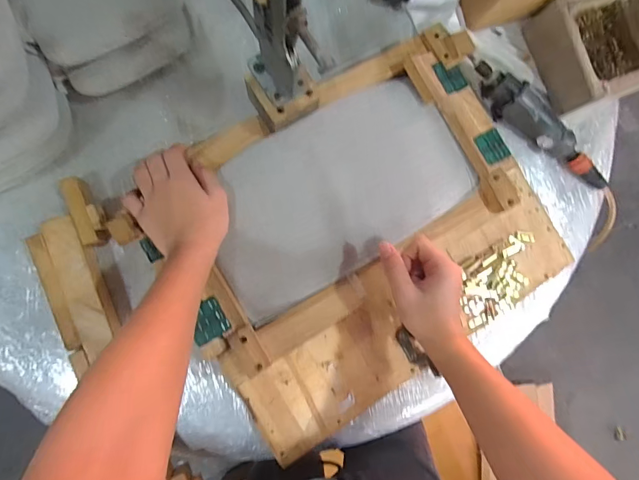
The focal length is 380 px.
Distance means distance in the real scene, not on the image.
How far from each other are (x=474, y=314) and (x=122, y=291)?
0.514m

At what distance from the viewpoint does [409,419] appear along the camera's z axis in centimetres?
57.1

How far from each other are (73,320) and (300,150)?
1.172 ft

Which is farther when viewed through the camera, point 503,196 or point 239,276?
point 503,196

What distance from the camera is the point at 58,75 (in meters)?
0.483

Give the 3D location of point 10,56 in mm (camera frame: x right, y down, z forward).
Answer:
(-300, -178, 364)

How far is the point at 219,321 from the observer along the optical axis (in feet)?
1.537

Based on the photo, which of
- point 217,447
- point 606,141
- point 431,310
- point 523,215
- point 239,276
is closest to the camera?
point 431,310

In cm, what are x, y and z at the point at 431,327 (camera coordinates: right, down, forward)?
(12.2, 9.6, 41.0)

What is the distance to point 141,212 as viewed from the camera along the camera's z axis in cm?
44.5

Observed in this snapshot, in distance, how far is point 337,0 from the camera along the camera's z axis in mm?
594

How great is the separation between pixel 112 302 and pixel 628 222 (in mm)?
1997

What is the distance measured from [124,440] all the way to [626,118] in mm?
2235

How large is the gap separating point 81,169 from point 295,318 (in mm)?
359

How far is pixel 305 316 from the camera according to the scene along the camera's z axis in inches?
19.34

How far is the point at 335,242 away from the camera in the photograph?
483mm

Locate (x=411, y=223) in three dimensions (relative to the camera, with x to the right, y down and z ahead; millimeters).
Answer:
(126, -23, 513)

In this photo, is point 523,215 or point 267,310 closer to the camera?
point 267,310

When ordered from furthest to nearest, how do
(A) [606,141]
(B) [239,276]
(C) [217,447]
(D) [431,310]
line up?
1. (A) [606,141]
2. (C) [217,447]
3. (B) [239,276]
4. (D) [431,310]

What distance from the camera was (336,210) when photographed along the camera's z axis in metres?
0.483

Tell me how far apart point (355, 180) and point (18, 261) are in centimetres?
46.5

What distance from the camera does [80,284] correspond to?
47.6 cm

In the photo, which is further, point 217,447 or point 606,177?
point 606,177
